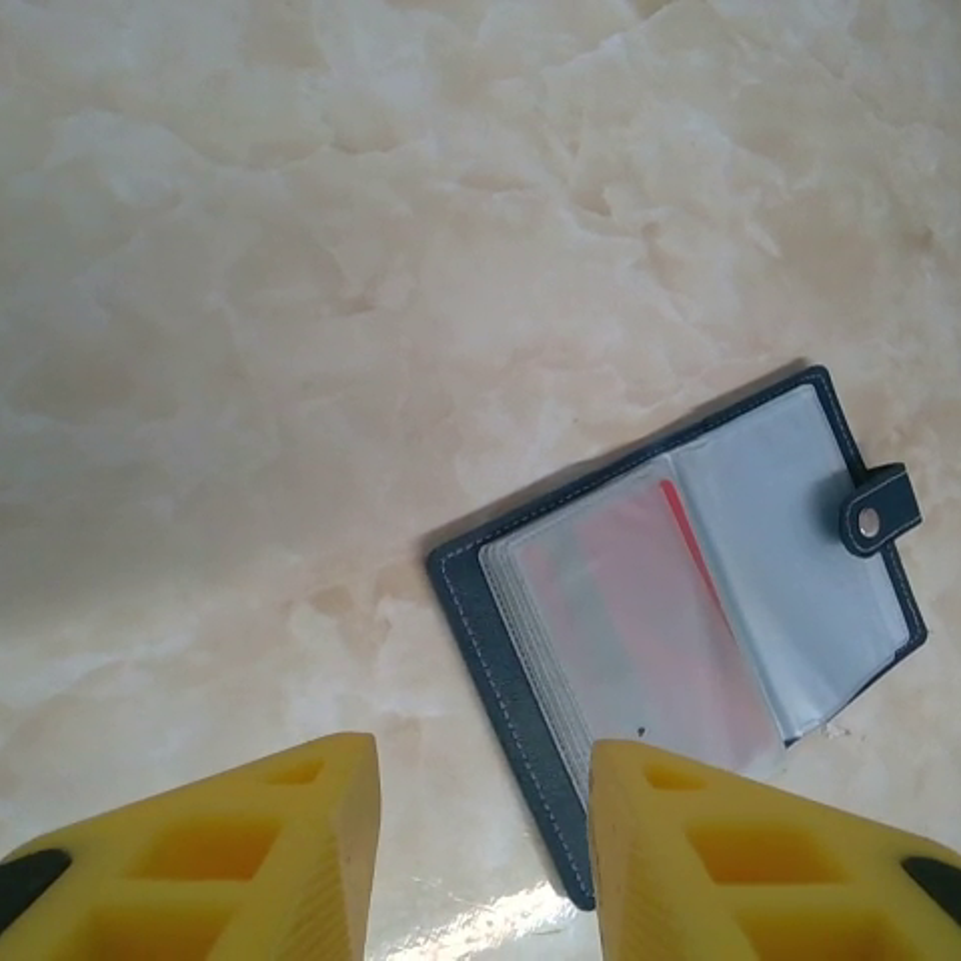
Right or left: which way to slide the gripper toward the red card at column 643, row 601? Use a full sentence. In the photo, the red card at column 643, row 601 is found to the right of the gripper.
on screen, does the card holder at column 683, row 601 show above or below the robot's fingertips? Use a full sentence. In the frame, the card holder at column 683, row 601 is above the robot's fingertips.
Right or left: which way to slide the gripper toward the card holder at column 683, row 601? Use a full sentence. In the photo, the card holder at column 683, row 601 is found to the right of the gripper.
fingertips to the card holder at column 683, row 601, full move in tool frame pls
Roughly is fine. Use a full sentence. Move the gripper 0.06 metres right, 0.05 metres down and 0.12 metres forward.
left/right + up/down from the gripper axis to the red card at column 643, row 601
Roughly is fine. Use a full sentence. It's 0.04 metres right and 0.05 metres down in the gripper's frame.
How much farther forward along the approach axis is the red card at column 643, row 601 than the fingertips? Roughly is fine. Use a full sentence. Along the gripper's pointing direction, the red card at column 643, row 601 lies ahead of the fingertips by 0.11 metres.
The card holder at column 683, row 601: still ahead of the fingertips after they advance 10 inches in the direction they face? No.
